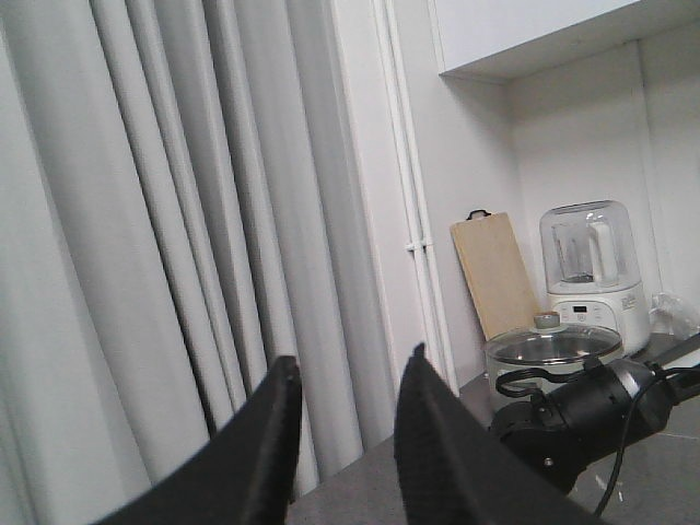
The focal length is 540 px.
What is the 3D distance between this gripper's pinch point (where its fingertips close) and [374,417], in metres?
0.97

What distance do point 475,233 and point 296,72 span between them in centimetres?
63.6

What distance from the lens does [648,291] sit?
4.689ft

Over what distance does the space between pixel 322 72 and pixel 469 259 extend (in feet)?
1.88

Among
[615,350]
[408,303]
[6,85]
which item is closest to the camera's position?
[6,85]

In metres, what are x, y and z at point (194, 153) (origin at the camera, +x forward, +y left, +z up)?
(0.849, 0.246, 0.137)

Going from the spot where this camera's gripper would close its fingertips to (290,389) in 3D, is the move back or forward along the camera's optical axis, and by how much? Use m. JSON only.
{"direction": "back", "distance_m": 0.022}

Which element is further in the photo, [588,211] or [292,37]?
[588,211]

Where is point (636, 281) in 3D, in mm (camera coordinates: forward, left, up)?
(1288, -676, -96)

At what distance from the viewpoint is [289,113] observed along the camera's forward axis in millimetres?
978

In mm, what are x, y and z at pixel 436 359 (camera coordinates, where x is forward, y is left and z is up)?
(1194, -191, -262)

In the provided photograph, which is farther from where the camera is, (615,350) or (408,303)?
(408,303)

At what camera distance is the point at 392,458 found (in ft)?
3.10

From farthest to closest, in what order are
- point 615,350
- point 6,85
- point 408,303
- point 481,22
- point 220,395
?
point 481,22, point 408,303, point 615,350, point 220,395, point 6,85

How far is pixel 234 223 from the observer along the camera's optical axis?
867mm

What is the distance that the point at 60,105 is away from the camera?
685 mm

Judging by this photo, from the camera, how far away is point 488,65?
1.38 metres

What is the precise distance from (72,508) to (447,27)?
1.25m

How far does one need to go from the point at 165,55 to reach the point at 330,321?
1.703ft

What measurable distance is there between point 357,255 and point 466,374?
1.444ft

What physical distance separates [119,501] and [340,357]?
43.2 cm

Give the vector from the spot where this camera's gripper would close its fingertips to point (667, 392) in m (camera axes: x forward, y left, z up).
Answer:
(0.266, -0.223, -0.073)

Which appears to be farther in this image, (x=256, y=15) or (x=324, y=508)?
(x=256, y=15)

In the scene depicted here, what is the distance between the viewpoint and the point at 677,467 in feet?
2.48

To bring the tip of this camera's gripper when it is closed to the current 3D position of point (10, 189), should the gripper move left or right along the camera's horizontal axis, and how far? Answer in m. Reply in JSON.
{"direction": "left", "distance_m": 0.380}

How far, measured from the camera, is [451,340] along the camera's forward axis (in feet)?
4.11

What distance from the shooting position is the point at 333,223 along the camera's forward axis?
104.2 cm
